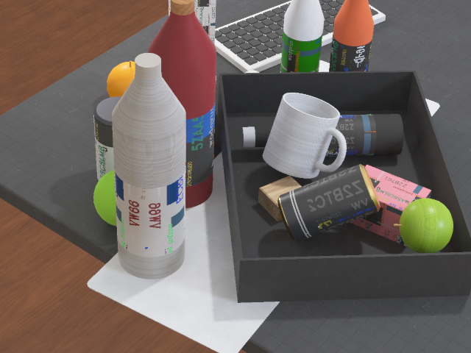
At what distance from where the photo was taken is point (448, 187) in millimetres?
1500

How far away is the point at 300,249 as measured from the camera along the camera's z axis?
147.8 centimetres

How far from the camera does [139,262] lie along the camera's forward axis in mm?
1413

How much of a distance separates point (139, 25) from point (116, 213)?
2.263 meters

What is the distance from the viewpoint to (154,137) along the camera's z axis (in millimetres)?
1281

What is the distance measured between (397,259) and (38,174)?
1.760 feet

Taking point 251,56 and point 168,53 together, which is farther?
point 251,56

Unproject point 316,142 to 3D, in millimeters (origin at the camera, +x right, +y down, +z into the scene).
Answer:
(110, -47, 1509)

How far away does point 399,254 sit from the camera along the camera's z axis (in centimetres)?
137.3

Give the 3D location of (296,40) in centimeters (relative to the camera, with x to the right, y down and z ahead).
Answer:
(9.2, -20.4, 166.4)

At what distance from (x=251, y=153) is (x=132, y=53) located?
0.324 metres

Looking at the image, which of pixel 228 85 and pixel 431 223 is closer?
pixel 431 223

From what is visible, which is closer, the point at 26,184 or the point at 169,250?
the point at 169,250

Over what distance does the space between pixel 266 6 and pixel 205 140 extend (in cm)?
54.9

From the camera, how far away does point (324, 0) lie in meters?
1.945

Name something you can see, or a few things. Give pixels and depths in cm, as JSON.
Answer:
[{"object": "mug", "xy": [303, 137], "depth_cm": 150.3}]

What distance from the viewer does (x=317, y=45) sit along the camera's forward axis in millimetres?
1679

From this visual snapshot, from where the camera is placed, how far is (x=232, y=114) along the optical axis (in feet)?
5.586
